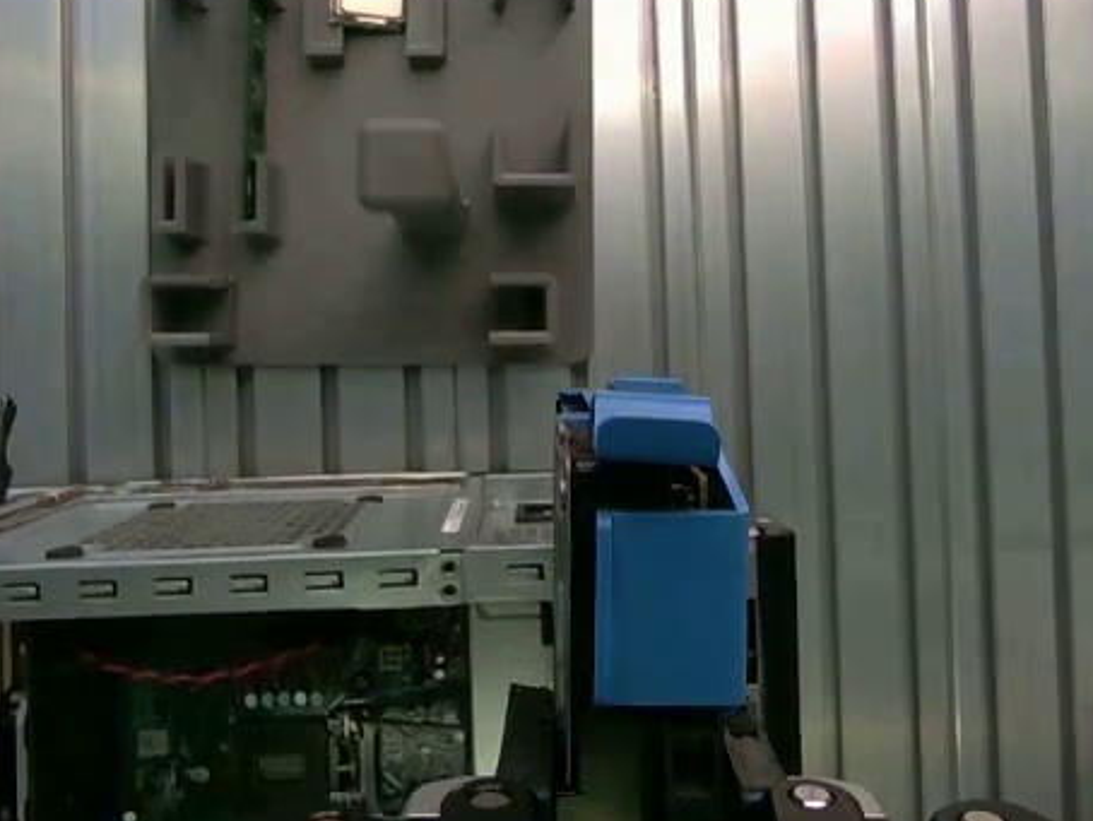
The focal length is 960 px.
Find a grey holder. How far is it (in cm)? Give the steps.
Position in the image: (369, 80)
Edge pixels: (150, 136), (591, 136)
Apparent size = 591 - 150 = 441 px
Physical size ~ 20.6 cm
Depth = focal length * physical size / apparent size = 960 * 20.6 / 441 = 44.8 cm
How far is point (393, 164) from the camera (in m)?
0.312
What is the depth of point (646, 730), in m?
0.127
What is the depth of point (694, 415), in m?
0.130
